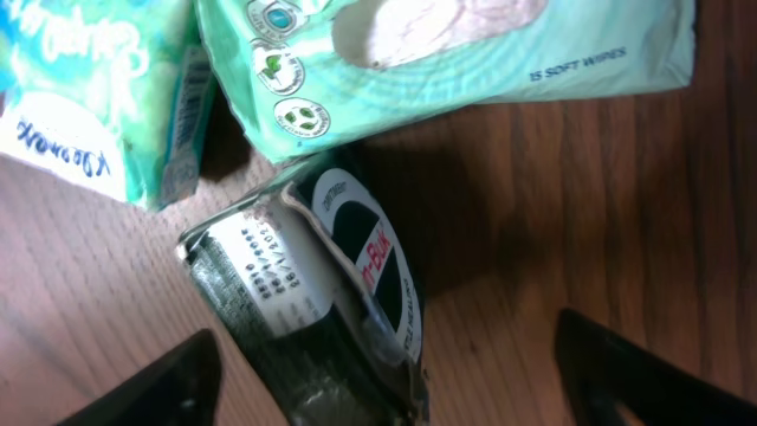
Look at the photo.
To touch the teal packet near (337, 70), the robot must shift its gripper 0.008 metres to the left, 0.064 metres up and 0.017 metres forward.
